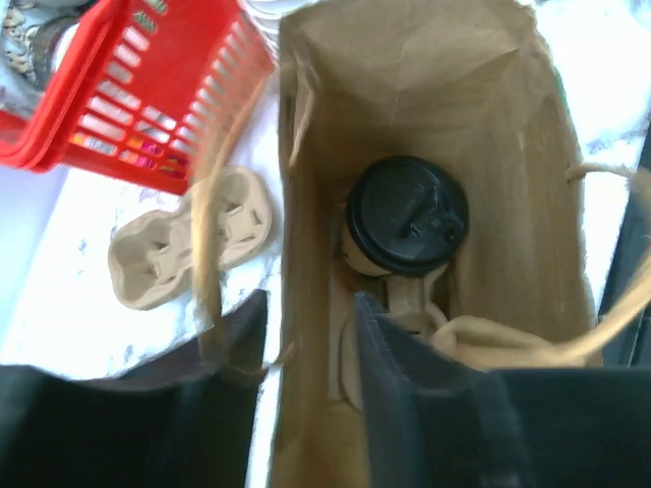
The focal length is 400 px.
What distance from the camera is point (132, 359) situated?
1.671ft

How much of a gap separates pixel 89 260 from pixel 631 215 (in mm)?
653

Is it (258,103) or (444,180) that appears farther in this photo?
(258,103)

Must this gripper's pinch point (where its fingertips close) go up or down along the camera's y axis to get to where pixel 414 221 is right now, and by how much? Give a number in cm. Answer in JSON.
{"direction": "up", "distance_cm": 3.6}

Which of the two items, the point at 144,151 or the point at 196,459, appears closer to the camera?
the point at 196,459

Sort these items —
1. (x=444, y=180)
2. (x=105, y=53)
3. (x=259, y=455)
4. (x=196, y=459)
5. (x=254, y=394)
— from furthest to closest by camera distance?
(x=259, y=455)
(x=105, y=53)
(x=444, y=180)
(x=254, y=394)
(x=196, y=459)

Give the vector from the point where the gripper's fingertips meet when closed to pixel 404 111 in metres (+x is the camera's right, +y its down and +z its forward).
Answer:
(0.051, -0.100, 0.085)

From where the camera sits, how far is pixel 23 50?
0.39 meters

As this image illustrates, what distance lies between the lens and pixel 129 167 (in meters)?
0.37

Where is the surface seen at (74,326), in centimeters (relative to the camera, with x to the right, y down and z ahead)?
(-35.3, 10.9, 54.9)

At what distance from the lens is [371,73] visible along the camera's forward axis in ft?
0.68

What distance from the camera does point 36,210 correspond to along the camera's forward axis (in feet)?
1.91

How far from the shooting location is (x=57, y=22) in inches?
15.18

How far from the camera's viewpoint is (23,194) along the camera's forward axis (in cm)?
56.3

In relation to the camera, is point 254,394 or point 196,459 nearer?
point 196,459

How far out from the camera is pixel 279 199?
1.583ft

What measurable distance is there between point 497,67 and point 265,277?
340 millimetres

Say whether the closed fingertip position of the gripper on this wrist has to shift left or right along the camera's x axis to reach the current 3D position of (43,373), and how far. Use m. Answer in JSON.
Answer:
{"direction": "left", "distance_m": 0.019}

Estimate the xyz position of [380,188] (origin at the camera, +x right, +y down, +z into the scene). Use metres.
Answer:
(0.033, -0.038, 0.250)

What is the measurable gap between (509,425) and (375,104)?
0.22 meters

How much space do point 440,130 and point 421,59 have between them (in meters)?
0.06

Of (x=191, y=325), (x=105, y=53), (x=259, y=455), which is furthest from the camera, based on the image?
(x=191, y=325)

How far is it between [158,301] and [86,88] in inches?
9.22

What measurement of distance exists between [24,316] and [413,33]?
0.66 meters

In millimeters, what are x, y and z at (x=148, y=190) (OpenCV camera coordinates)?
(-250, -81, 549)

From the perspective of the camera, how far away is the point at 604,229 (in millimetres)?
369

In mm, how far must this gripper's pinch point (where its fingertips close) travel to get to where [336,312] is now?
255
